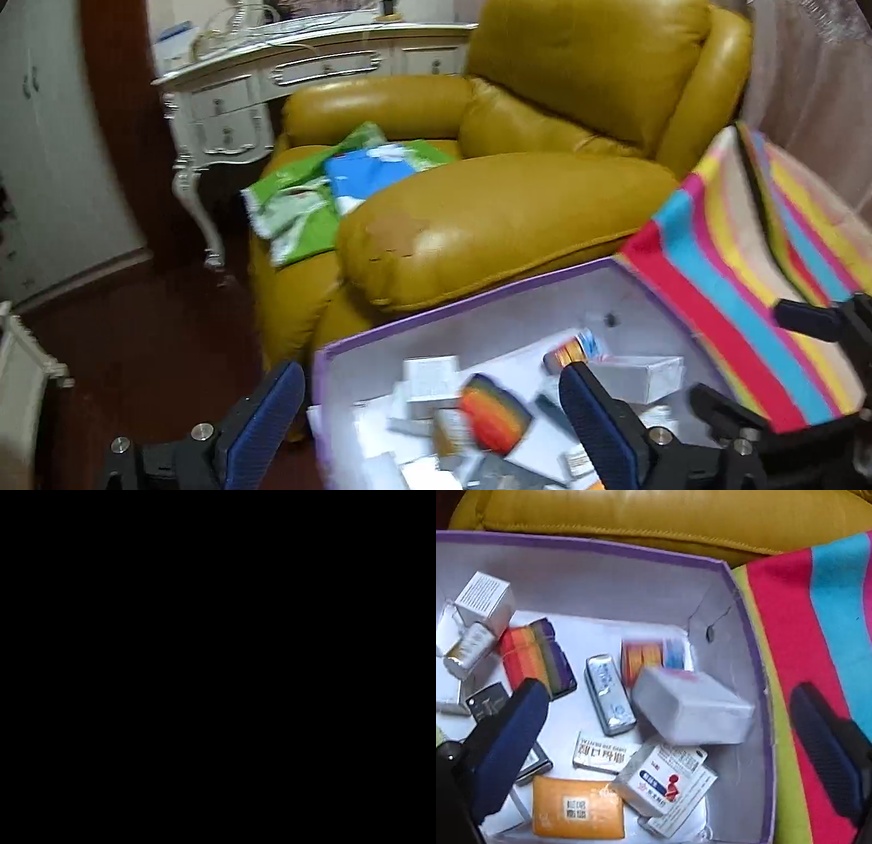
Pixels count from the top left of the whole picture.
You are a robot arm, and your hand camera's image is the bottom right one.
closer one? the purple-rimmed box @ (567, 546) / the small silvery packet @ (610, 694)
The purple-rimmed box is closer to the camera.

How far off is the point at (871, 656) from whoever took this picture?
The camera is 28.0 cm from the point at (871, 656).

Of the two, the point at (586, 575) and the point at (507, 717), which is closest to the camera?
the point at (507, 717)

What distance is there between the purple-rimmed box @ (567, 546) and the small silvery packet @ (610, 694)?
My estimate is 13.7 cm.

